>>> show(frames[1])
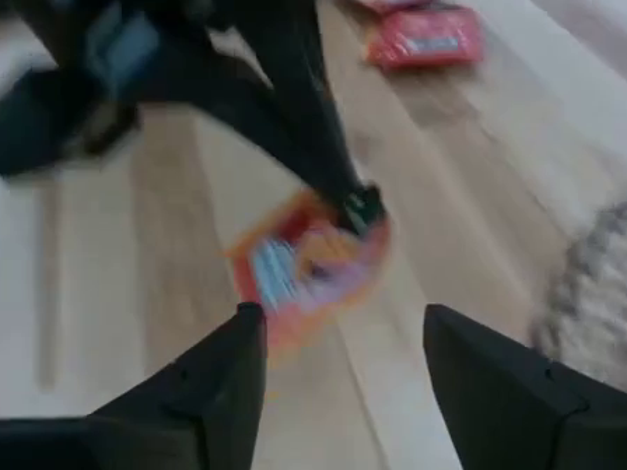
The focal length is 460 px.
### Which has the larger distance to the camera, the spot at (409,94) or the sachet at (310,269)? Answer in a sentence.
Measured from the camera, the farther of the spot at (409,94) and the sachet at (310,269) is the spot at (409,94).

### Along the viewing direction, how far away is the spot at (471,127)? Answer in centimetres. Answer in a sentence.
The distance from the camera to the spot at (471,127) is 27.1cm.

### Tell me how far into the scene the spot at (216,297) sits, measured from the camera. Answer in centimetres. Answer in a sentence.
From where the picture was taken, the spot at (216,297) is about 22.2cm away.

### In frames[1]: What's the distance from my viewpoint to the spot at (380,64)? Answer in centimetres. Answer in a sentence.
The camera depth at the spot at (380,64) is 31.3cm.

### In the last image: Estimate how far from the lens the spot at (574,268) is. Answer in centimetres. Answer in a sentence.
Seen from the camera, the spot at (574,268) lies at a depth of 20.7cm.

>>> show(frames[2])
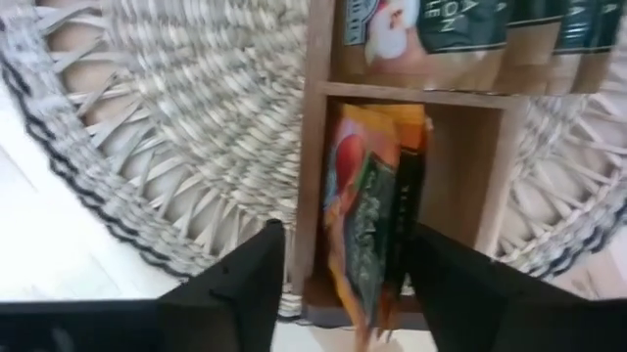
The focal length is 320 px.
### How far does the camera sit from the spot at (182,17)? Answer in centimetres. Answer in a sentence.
Measured from the camera, the spot at (182,17) is 15.4cm away.

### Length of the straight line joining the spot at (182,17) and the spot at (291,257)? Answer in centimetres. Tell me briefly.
Straight-line distance, the spot at (182,17) to the spot at (291,257): 13.6cm.

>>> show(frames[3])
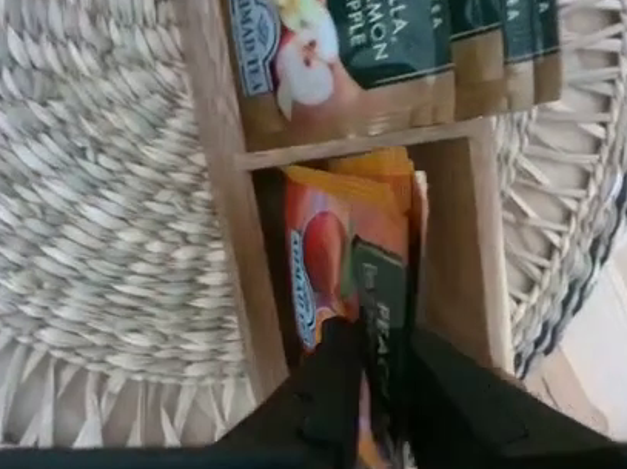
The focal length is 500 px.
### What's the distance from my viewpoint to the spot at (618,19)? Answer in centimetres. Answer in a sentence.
The spot at (618,19) has a depth from the camera of 20.5cm.

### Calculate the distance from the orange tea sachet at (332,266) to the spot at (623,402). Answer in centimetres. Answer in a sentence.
The estimated distance from the spot at (623,402) to the orange tea sachet at (332,266) is 20.9cm.

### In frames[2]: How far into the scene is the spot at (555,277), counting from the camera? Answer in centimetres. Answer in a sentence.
The camera is separated from the spot at (555,277) by 18.0cm.

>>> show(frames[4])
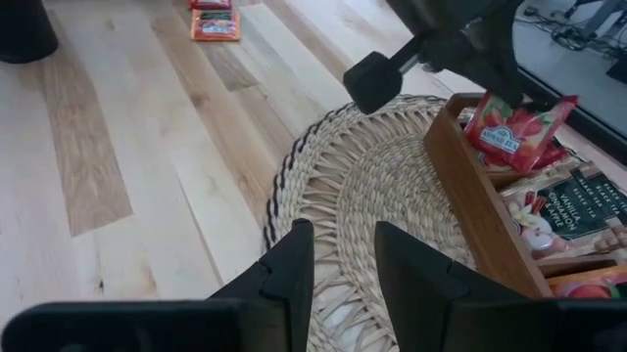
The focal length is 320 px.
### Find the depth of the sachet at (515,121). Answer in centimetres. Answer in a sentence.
The sachet at (515,121) appears at a camera distance of 26.3cm.

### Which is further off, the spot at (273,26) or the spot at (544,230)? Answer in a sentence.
Of the spot at (273,26) and the spot at (544,230), the more remote from the camera is the spot at (273,26).

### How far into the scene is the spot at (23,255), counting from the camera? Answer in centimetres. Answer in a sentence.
Seen from the camera, the spot at (23,255) lies at a depth of 23.5cm.

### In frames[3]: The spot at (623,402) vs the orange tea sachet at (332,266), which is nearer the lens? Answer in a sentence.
Of the orange tea sachet at (332,266) and the spot at (623,402), the one nearer the lens is the orange tea sachet at (332,266).

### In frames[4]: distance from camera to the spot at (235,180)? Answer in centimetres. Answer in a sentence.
The spot at (235,180) sits 29.6cm from the camera.

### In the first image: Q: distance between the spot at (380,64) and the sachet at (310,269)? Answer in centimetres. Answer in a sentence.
Going straight from the spot at (380,64) to the sachet at (310,269) covers 21.1cm.

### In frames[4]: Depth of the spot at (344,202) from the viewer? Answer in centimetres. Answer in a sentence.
The camera's distance to the spot at (344,202) comes out to 28.9cm.

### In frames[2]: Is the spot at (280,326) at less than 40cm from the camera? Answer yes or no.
Yes

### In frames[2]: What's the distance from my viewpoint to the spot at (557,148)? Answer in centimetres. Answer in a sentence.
The estimated depth of the spot at (557,148) from the camera is 16.3cm.

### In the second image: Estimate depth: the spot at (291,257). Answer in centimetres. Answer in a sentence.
The depth of the spot at (291,257) is 17.8cm.

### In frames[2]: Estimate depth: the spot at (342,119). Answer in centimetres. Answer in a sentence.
Relative to the camera, the spot at (342,119) sits at a depth of 11.0cm.

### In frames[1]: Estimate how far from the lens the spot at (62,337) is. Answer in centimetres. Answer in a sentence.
The spot at (62,337) has a depth from the camera of 21.8cm.

